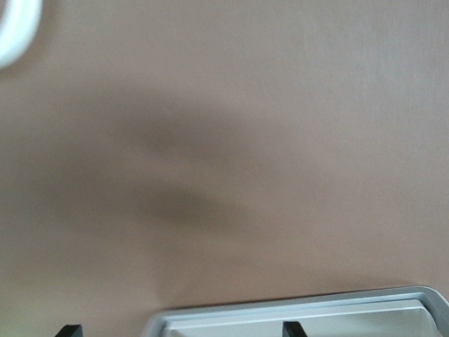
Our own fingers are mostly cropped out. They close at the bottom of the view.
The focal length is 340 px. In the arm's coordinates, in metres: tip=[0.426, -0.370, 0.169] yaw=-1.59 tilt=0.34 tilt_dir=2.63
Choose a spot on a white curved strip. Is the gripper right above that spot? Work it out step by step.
White curved strip: pixel (11, 38)
Where the gripper would land: (225, 198)
Error right in the picture: about -0.181 m
Error up in the picture: about 0.143 m
Picture right, in the arm's axes = (cos(yaw), sin(yaw)) = (cos(-1.59), sin(-1.59)) = (-0.019, -1.000)
Picture up, in the arm's axes = (-sin(yaw), cos(yaw)) = (1.000, -0.019)
Move = error right * picture right + error up * picture up = -0.181 * (-0.019, -1.000) + 0.143 * (1.000, -0.019) = (0.146, 0.178) m
New position = tip + move = (0.426, -0.370) + (0.146, 0.178) = (0.572, -0.192) m
Length of the move = sqrt(0.146^2 + 0.178^2) = 0.230 m
Lined up (within 0.02 m)? 0.230 >= 0.02, so no
